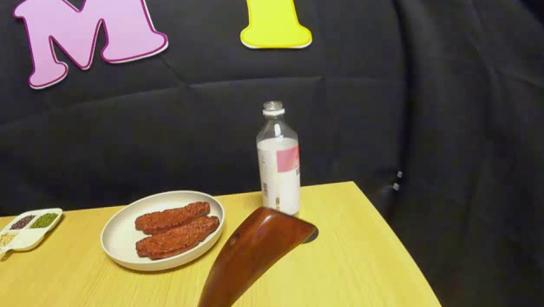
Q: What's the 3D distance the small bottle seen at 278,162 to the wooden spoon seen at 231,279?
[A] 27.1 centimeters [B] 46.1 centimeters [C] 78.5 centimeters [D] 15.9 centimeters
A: [A]
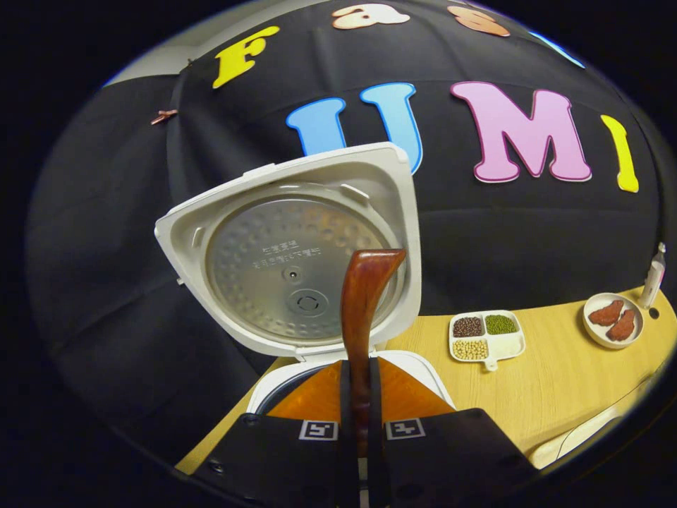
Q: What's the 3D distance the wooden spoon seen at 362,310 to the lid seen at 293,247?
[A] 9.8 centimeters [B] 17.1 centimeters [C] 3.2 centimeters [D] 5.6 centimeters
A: [A]
